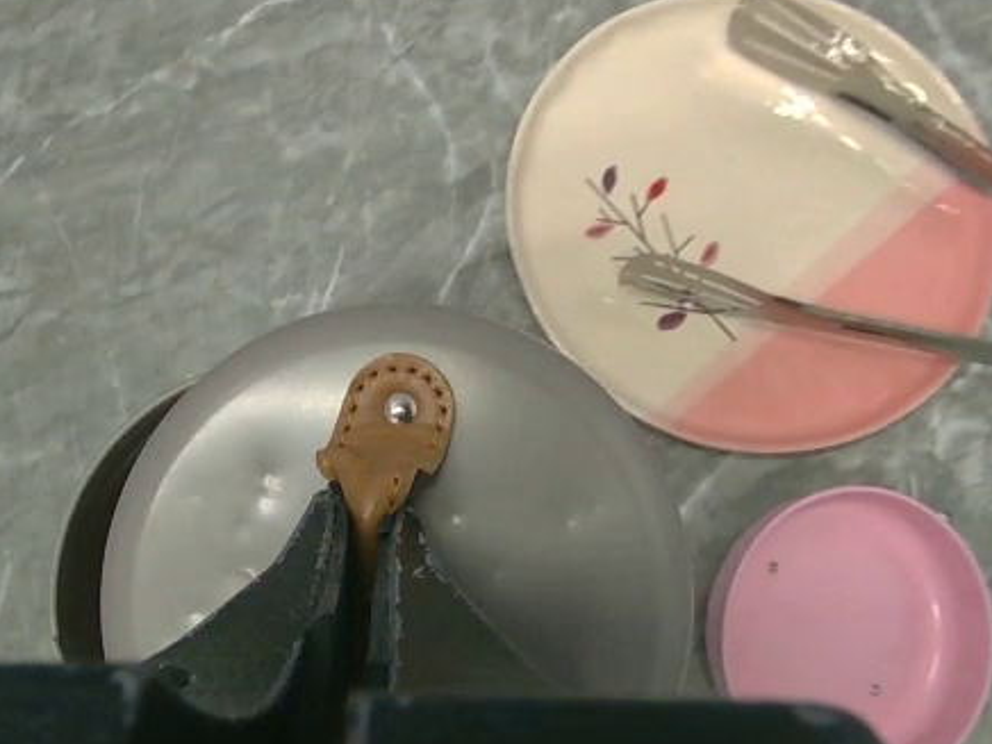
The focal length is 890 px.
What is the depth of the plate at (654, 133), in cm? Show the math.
Actual size ≈ 20.7 cm
Opposite edges: (547, 79), (922, 400)
Size in the image = √((922 - 547)² + (400 - 79)²) = 494 px
Distance from the camera = focal length × actual size / size in the image = 890 × 20.7 / 494 = 37.3 cm
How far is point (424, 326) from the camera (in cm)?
16.5
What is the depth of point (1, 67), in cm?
40.7
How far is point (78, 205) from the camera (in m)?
0.394
